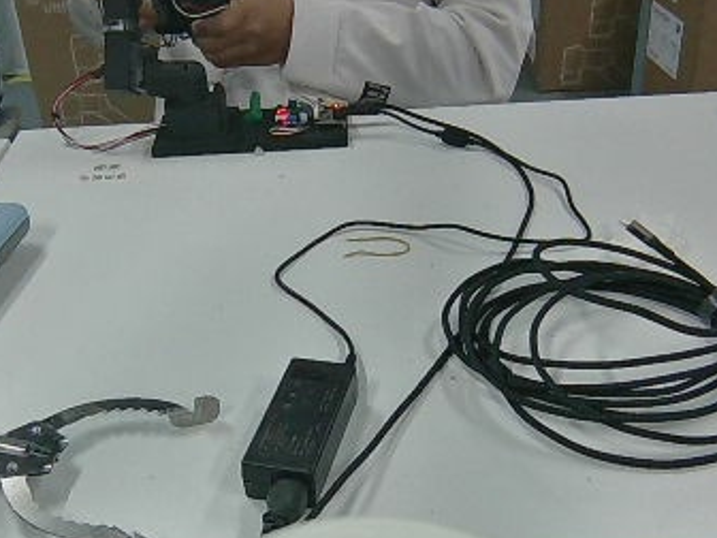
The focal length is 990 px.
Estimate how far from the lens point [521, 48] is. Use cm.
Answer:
Approximately 132.6 centimeters
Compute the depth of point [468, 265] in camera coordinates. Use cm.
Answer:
Approximately 79.6 centimeters
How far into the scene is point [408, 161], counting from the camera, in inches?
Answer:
Approximately 37.7 inches
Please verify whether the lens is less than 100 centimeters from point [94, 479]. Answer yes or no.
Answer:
Yes
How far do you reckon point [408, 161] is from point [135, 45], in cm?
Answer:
Approximately 29.2 centimeters
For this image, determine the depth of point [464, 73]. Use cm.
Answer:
Approximately 125.1 centimeters
